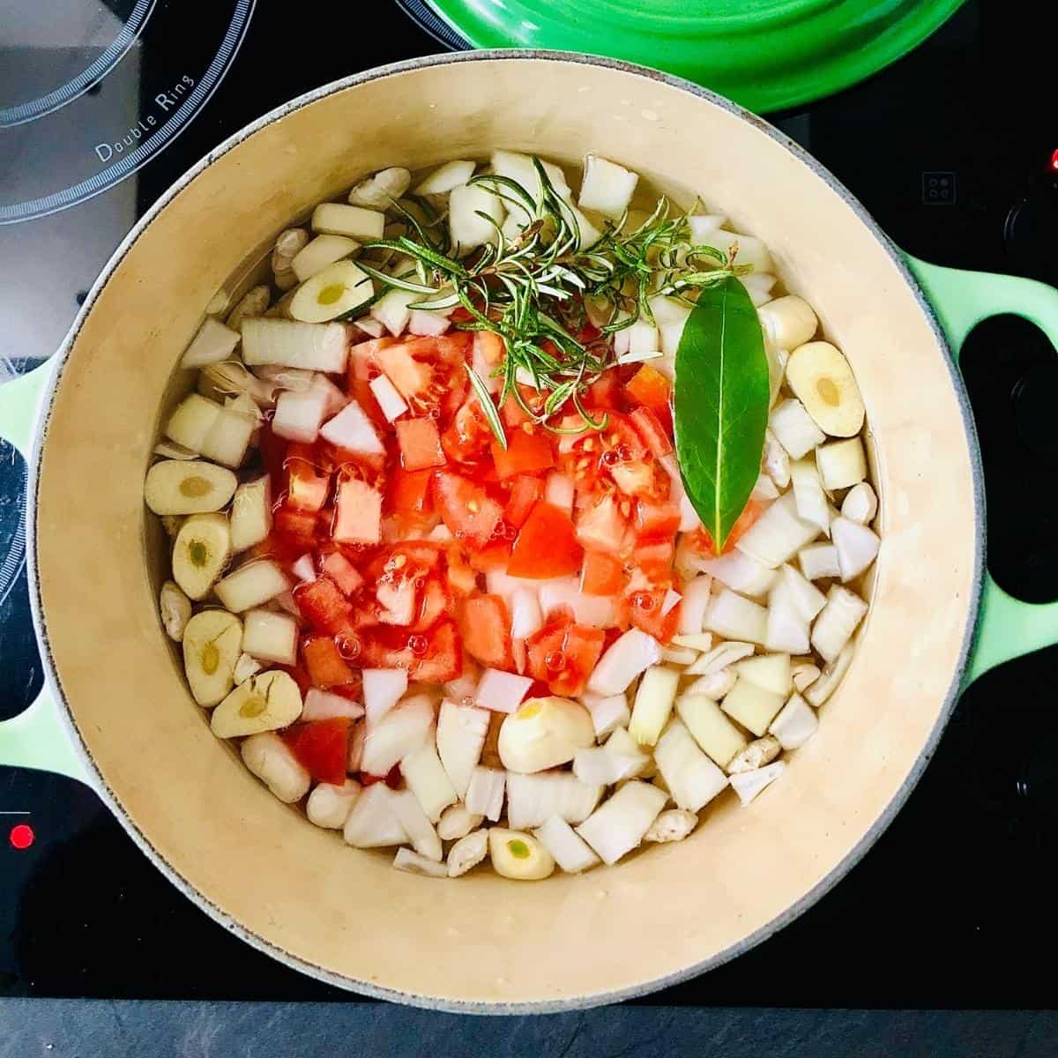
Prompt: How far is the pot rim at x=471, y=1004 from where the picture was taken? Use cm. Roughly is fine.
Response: ~40 centimetres

